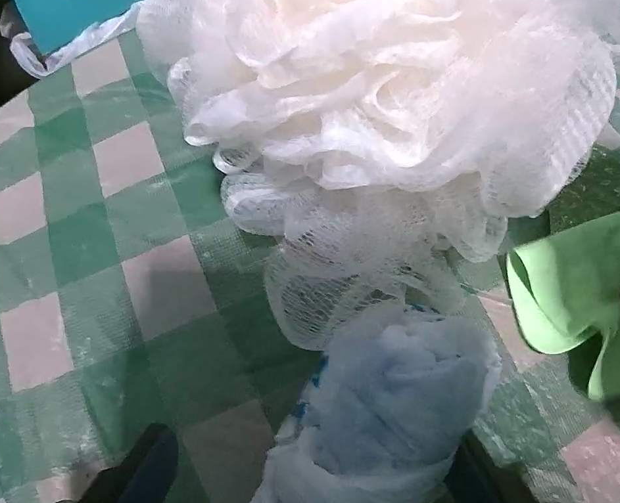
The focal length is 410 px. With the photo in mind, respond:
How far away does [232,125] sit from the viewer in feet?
0.314

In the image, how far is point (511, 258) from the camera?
0.147m

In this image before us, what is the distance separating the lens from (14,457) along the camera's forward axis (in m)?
0.105

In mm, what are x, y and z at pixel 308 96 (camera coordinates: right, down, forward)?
(0, -36, 88)

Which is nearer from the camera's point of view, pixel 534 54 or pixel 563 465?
pixel 534 54

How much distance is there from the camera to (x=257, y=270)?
147mm

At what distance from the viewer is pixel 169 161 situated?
168 millimetres

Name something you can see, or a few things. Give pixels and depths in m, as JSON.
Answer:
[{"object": "white loofah", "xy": [375, 56], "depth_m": 0.080}, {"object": "blue roll", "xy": [368, 437], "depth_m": 0.084}]

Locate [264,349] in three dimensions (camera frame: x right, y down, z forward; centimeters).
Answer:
(-1.6, 3.3, 13.5)

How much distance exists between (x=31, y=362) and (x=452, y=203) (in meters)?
0.154

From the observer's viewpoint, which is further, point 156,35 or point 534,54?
point 156,35

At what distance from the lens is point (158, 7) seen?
0.304ft

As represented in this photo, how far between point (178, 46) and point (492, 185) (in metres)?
0.090

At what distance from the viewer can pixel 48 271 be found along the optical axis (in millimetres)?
142

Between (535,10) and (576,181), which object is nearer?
(535,10)

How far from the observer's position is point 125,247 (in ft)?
0.491

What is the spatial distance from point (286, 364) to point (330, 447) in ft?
0.161

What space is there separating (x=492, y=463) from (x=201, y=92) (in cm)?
11.9
